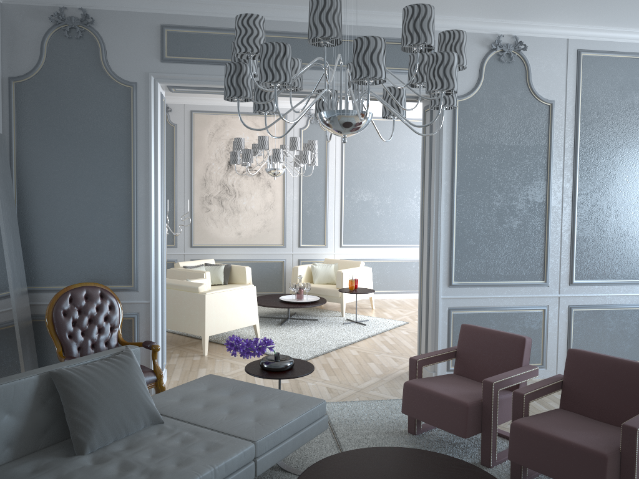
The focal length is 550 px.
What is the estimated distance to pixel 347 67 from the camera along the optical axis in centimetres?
272

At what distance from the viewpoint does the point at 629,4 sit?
3764 mm

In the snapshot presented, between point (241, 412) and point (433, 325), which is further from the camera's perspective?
point (433, 325)

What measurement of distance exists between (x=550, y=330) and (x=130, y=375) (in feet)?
10.8

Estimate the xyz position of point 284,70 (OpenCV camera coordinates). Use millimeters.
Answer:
(-120, -553, 1924)

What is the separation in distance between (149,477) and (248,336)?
358 cm

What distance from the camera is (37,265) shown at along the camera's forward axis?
12.3 feet

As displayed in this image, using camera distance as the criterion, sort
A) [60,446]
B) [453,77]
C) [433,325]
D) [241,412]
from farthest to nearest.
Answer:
[433,325] → [241,412] → [60,446] → [453,77]

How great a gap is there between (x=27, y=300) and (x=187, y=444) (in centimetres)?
198

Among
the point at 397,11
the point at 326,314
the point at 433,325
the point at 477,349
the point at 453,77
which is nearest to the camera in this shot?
the point at 453,77

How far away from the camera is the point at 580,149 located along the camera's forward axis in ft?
14.2

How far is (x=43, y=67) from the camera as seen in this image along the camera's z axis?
12.2 ft

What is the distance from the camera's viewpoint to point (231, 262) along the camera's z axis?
757 centimetres

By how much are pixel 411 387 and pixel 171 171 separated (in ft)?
17.2

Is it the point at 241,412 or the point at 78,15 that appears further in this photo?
the point at 78,15

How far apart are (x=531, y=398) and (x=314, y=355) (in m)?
2.49

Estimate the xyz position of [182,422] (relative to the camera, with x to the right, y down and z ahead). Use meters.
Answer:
(-0.62, 0.88, 2.51)

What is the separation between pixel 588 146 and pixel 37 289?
4.21 meters

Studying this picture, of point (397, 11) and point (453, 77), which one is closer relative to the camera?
point (453, 77)

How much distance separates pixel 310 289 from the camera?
20.8 ft

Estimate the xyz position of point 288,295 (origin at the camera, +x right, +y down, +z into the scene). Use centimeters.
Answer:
(-37, 79, 657)

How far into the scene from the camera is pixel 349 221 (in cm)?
780

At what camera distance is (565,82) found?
14.1 ft
